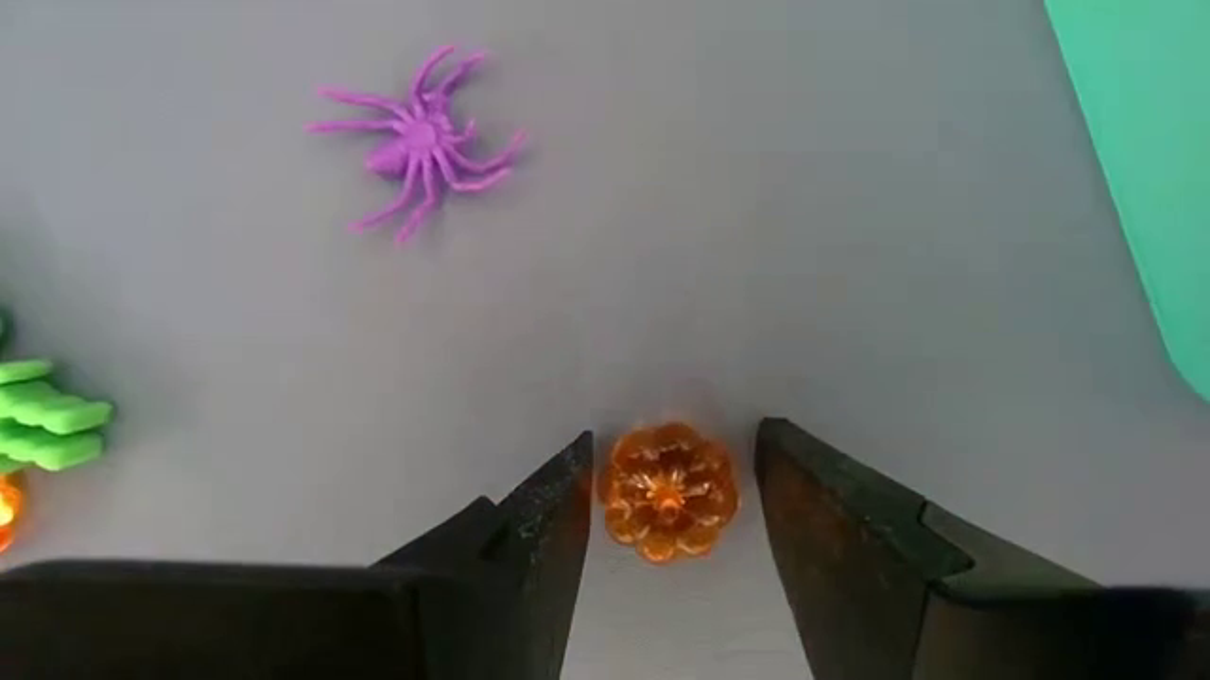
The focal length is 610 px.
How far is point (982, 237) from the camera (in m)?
0.10
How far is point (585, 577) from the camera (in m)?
0.11
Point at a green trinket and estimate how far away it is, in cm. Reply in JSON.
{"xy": [38, 416], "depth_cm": 9.7}
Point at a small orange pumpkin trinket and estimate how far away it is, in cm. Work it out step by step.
Pixel: (666, 493)
Edges: (656, 425), (681, 557)
Apparent size = sqrt((681 - 656)**2 + (557 - 425)**2) = 134 px
Actual size ~ 2.2 cm
Distance = focal length * actual size / apparent size = 610 * 2.2 / 134 = 10.0 cm
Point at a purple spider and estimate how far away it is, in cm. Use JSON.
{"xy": [420, 136], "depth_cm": 9.6}
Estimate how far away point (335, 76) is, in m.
0.10
